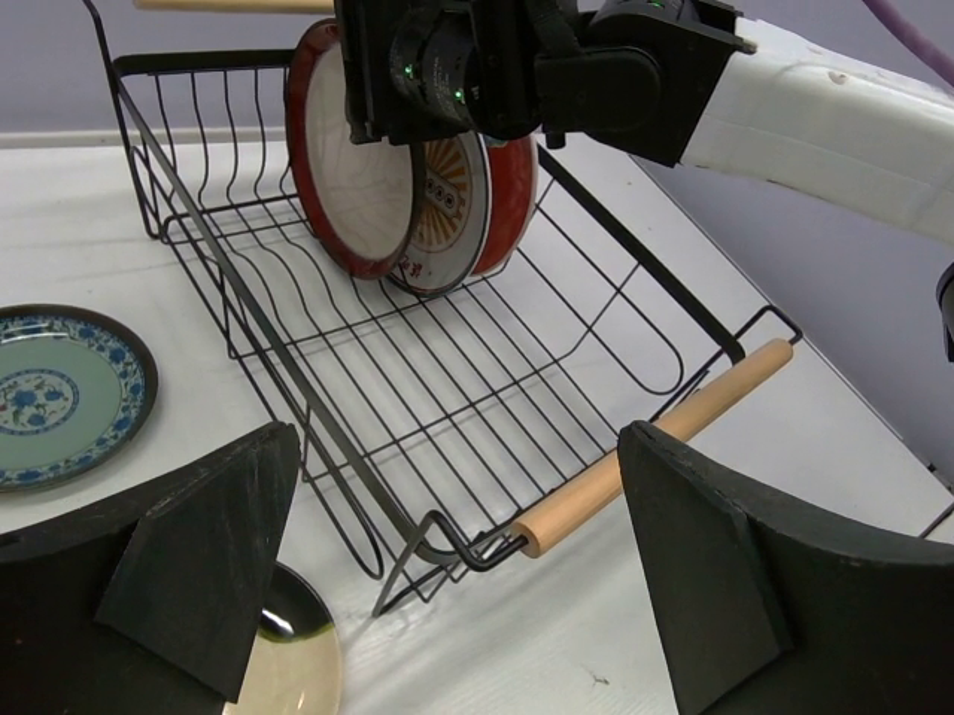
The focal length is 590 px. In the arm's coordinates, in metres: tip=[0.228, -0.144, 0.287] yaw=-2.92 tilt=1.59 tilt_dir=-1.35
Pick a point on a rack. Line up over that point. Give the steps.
Rack: pixel (444, 410)
Where the gripper would land: (332, 670)
Offset right in the picture ≈ 0.065 m
Offset up in the picture ≈ 0.211 m
Picture right, in the arm's axes = (cos(yaw), sin(yaw)) = (cos(-2.92), sin(-2.92)) = (-0.976, -0.220)
Picture up, in the arm's axes = (-sin(yaw), cos(yaw)) = (0.220, -0.976)
Move = offset right * picture right + offset up * picture up = 0.065 * (-0.976, -0.220) + 0.211 * (0.220, -0.976) = (-0.017, -0.220) m
Target = tip + move = (0.228, -0.144) + (-0.017, -0.220) = (0.211, -0.364) m
Distance to move = sqrt((-0.017)^2 + (-0.220)^2) = 0.221 m
Already lined up (within 0.02 m)? 0.221 >= 0.02, so no
